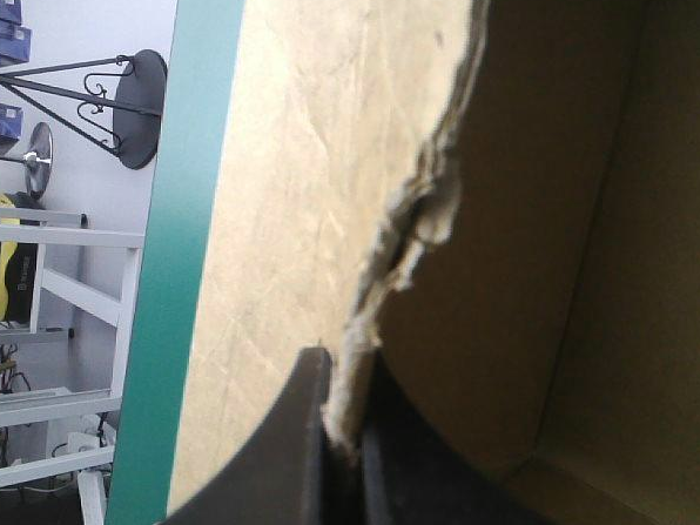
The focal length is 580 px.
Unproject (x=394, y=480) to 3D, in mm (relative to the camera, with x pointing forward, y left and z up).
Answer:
(72, -5, -26)

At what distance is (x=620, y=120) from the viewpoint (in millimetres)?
240

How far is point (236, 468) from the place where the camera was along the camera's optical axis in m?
0.076

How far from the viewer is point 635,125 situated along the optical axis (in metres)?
0.236

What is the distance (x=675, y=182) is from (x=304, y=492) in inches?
8.28

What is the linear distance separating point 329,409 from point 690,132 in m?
0.199

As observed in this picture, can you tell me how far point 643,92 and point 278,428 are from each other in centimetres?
21.6

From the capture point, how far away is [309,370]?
0.104 meters

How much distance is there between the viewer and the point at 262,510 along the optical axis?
6.6cm

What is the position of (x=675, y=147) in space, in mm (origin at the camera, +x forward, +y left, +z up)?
(225, -124, 44)

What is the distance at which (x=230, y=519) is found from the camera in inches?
2.52

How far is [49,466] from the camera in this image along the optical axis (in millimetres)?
2753

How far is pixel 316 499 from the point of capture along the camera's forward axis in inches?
2.73

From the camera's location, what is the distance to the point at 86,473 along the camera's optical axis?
296.5 cm

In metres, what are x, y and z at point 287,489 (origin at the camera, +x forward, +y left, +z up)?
(0.071, 0.007, -0.027)

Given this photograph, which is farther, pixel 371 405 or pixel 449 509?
pixel 371 405

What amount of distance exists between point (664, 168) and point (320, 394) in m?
0.192
